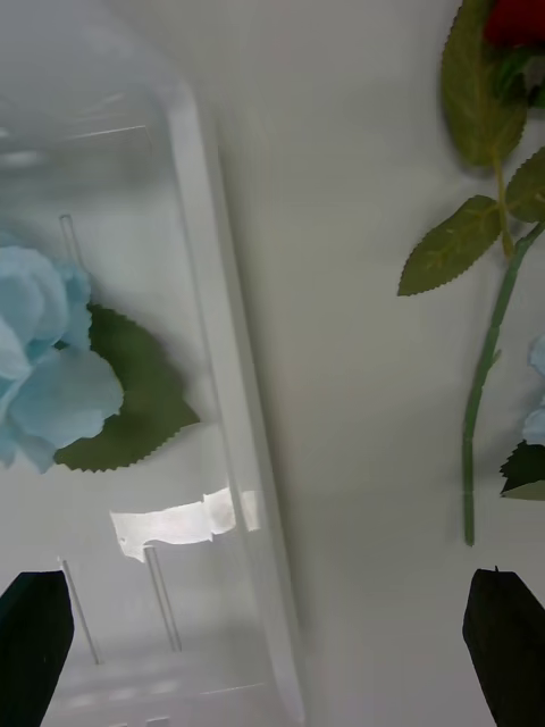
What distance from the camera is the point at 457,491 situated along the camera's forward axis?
0.848ft

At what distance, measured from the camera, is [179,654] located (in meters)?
0.266

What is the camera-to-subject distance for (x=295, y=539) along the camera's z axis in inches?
10.32

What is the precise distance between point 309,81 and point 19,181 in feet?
0.459

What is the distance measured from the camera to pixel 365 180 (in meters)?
0.216

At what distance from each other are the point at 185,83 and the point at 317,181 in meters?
0.074

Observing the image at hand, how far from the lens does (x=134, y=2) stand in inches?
7.67

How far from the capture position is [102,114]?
186 mm

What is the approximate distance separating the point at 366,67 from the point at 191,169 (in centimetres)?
10.2

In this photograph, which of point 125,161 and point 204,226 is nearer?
point 204,226

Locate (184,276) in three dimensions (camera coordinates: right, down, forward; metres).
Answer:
(-0.041, -0.042, 0.215)

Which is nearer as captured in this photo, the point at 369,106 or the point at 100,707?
the point at 369,106

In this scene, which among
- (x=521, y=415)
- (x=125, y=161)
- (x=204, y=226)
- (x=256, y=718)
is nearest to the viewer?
(x=204, y=226)

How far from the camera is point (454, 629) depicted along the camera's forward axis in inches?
11.14

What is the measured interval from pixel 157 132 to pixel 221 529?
20.5cm

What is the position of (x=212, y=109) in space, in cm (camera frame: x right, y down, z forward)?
(-2.7, -11.9, 20.6)

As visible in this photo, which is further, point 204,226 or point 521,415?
point 521,415

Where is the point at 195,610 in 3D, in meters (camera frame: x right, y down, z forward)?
(-0.044, 0.145, 0.260)

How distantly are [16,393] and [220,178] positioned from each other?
0.122m

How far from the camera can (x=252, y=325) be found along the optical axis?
0.231 m

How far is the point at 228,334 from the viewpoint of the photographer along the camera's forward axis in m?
0.190

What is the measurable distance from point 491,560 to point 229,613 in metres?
0.162

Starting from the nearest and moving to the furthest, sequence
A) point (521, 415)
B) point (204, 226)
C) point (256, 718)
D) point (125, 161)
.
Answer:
point (204, 226) → point (125, 161) → point (521, 415) → point (256, 718)
